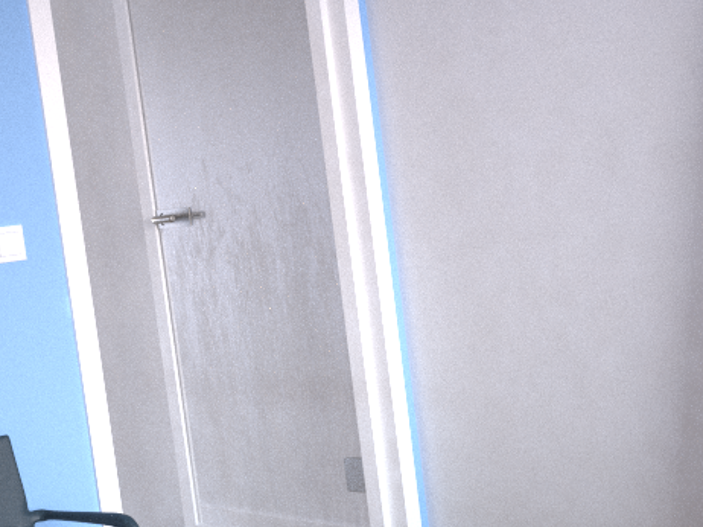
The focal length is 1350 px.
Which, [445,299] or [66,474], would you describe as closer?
[66,474]

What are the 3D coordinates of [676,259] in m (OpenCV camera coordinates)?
(0.78, -0.01, 3.20)

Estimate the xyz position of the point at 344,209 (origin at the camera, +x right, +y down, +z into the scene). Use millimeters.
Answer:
(-18, -154, 3870)

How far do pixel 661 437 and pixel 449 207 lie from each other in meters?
0.88

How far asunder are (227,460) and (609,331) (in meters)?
1.54

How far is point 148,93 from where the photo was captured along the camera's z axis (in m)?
4.42

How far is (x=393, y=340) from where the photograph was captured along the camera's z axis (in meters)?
3.88

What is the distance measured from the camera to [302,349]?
408 cm

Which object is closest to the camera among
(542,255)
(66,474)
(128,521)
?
(128,521)

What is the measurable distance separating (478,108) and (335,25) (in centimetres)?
52

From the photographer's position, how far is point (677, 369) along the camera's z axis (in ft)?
10.6

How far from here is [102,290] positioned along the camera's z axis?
16.7 feet

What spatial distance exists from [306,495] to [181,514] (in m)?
0.91

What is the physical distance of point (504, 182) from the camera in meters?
3.57

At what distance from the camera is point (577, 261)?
342 centimetres

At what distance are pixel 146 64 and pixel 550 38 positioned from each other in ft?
5.05

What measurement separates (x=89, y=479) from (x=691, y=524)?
57.6 inches

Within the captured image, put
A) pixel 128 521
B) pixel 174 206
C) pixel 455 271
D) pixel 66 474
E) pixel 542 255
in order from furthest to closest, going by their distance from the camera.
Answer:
pixel 174 206
pixel 455 271
pixel 542 255
pixel 66 474
pixel 128 521

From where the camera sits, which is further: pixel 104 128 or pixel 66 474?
pixel 104 128

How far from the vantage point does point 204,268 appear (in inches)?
171

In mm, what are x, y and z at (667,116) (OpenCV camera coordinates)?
(749, -348, 3169)

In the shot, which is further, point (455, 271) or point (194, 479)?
point (194, 479)

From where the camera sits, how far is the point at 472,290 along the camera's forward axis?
146 inches
